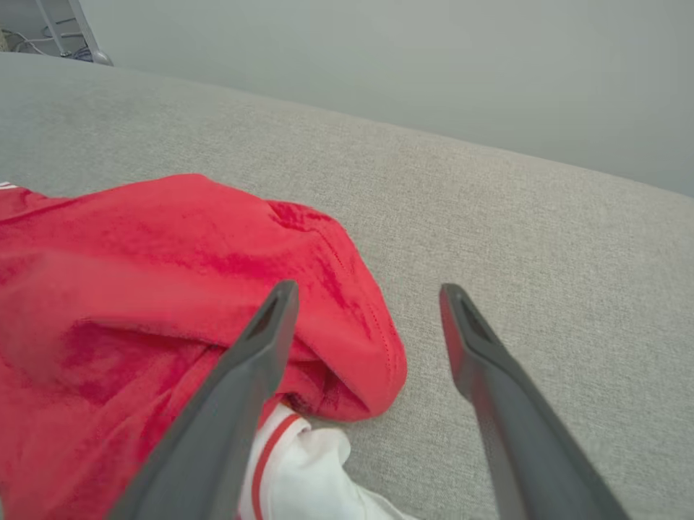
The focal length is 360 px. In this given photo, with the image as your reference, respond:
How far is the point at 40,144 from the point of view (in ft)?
0.996

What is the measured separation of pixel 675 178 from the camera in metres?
0.506

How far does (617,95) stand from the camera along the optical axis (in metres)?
0.456

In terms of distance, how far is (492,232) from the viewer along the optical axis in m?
0.275

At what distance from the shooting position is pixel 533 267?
256 mm

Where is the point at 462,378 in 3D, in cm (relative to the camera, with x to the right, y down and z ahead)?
(2.8, 2.9, 8.4)

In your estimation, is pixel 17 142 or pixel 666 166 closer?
pixel 17 142

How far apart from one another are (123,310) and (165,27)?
2.170ft

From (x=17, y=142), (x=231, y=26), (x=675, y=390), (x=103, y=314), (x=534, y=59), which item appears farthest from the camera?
(x=231, y=26)

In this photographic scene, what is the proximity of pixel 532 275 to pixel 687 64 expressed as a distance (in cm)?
41.0

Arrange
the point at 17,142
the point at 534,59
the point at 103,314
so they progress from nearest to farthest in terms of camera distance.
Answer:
the point at 103,314
the point at 17,142
the point at 534,59

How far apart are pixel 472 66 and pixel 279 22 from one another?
29.9 centimetres

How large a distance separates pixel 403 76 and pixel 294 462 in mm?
551

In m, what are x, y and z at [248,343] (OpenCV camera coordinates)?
(-0.023, 0.019, 0.082)

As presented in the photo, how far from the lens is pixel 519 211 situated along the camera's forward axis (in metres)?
0.295

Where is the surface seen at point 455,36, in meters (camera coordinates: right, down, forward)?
(0.147, -0.305, 0.471)

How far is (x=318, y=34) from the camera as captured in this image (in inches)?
20.90

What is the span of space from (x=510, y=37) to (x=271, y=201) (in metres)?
0.417

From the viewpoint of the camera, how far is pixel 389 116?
59.0 cm

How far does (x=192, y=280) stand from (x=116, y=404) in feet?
0.214

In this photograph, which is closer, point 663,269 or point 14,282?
point 14,282

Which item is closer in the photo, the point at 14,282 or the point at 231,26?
the point at 14,282

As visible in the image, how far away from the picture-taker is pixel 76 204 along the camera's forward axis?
22.7 cm
